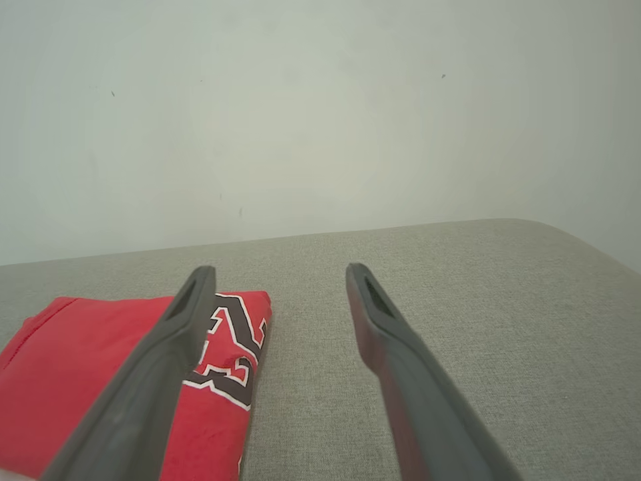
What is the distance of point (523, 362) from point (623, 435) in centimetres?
6.7

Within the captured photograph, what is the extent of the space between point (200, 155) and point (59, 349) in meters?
0.455

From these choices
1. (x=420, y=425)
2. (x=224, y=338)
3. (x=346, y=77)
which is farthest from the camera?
(x=346, y=77)

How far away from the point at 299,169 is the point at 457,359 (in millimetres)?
454

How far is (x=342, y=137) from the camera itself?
59.9 centimetres

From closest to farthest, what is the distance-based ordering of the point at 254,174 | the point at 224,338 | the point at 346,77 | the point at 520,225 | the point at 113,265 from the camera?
the point at 224,338 < the point at 113,265 < the point at 520,225 < the point at 346,77 < the point at 254,174

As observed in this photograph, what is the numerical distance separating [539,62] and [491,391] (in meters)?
0.574

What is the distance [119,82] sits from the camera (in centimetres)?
55.3

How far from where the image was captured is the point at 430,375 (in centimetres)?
7.0

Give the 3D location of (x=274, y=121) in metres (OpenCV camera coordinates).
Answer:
(-0.084, -0.210, 0.586)

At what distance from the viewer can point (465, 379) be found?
233 mm

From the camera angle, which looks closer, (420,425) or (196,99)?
(420,425)

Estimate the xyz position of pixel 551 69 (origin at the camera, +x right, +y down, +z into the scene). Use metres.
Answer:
(0.376, -0.279, 0.571)

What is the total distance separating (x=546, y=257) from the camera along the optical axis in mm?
386

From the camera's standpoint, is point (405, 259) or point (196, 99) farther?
point (196, 99)

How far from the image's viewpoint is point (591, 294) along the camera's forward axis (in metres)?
0.316

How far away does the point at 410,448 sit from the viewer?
61mm

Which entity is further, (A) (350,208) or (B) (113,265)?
(A) (350,208)

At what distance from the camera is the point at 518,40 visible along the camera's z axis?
0.555 metres

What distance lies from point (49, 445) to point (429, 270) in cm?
35.4

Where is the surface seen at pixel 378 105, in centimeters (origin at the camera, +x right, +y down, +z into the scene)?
(9.8, -23.0, 58.3)

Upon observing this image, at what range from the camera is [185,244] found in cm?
66.4

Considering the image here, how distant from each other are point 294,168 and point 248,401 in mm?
475
